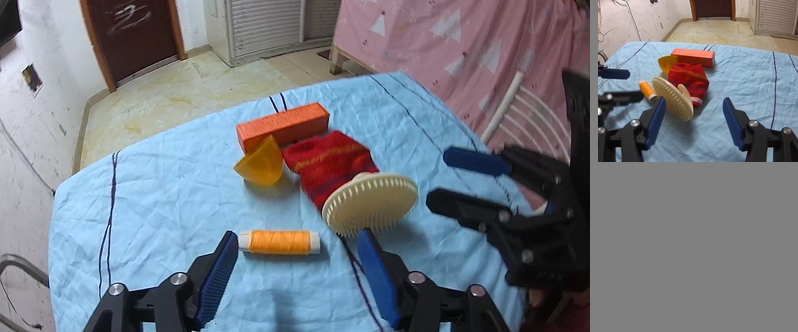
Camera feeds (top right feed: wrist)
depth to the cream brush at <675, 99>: 143 millimeters
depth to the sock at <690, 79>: 196 millimeters
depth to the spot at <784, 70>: 202 millimeters
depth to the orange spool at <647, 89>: 204 millimeters
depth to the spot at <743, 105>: 176 millimeters
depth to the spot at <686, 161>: 130 millimeters
